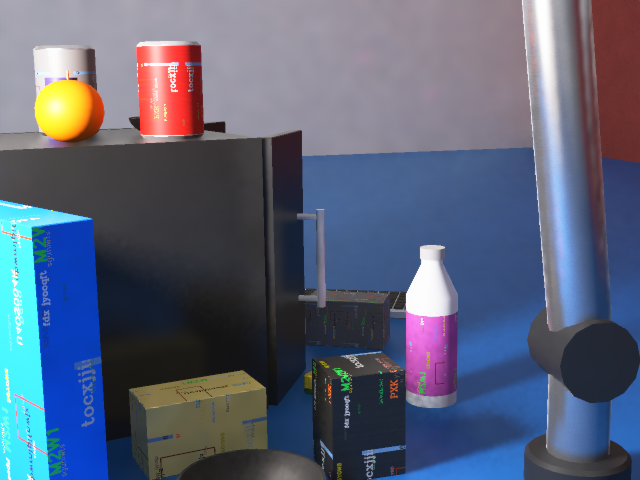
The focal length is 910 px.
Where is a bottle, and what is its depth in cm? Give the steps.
Location: (431, 333)
Endpoints: (432, 245), (432, 407)
Span in pixels = 407 - 245 = 162 px
Physical span: about 19.6 cm
Depth = focal length * physical span / span in pixels = 910 * 19.6 / 162 = 110.1 cm
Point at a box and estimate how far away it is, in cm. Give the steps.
Location: (359, 416)
Endpoints: (313, 415), (404, 415)
Span in pixels = 404 - 313 = 91 px
Physical span: about 9.5 cm
Depth = focal length * physical span / span in pixels = 910 * 9.5 / 91 = 95.0 cm
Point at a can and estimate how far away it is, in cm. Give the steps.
Location: (170, 89)
Endpoints: (168, 41), (172, 138)
Span in pixels = sqrt((172 - 168)^2 + (138 - 41)^2) = 97 px
Physical span: about 10.8 cm
Depth = focal length * physical span / span in pixels = 910 * 10.8 / 97 = 101.3 cm
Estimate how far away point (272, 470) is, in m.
0.867
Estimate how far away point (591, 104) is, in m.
0.799
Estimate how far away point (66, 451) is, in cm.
75.7
